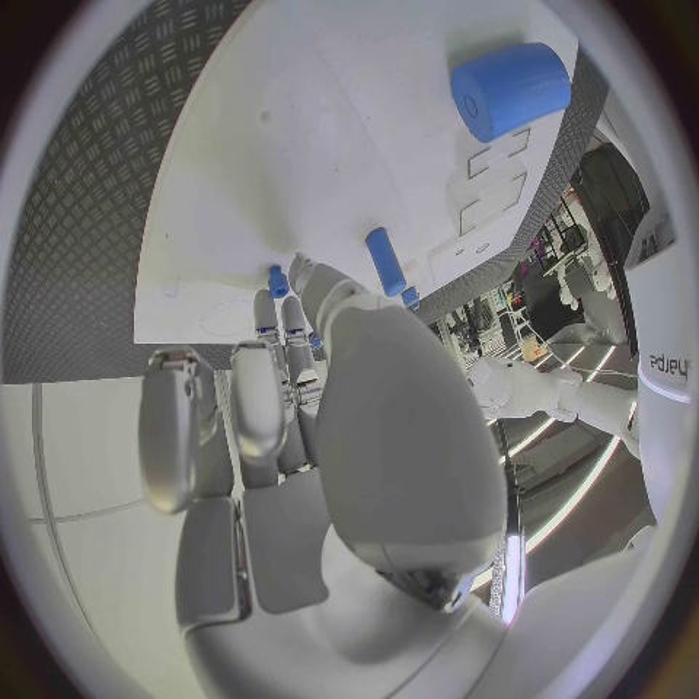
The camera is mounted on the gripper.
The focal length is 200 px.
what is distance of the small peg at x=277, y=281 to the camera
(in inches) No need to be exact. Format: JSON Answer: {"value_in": 5}
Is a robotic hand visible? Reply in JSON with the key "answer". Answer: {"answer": "yes"}
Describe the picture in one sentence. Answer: A fisheye view shows a grey robotic hand reaching toward a white board with several blue pieces on it, with robot parts and equipment in the background.
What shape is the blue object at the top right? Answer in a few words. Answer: A cylinder
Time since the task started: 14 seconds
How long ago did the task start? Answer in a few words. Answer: 14 seconds
